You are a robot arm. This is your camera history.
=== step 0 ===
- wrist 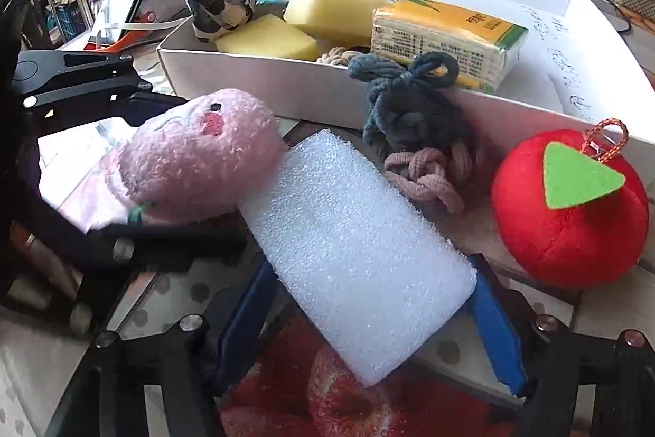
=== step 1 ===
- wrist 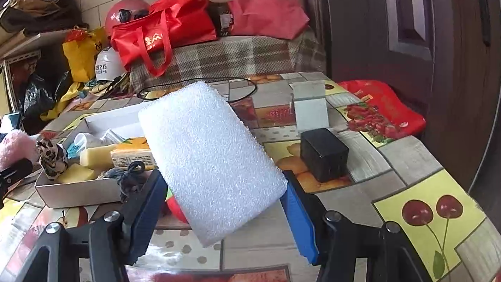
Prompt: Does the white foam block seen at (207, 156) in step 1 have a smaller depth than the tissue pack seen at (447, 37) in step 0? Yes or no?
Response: yes

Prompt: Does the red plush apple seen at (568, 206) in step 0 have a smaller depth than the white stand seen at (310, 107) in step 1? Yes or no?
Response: yes

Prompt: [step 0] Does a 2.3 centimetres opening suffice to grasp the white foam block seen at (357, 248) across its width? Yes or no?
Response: no

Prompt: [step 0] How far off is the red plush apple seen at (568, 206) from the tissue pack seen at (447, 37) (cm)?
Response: 9.8

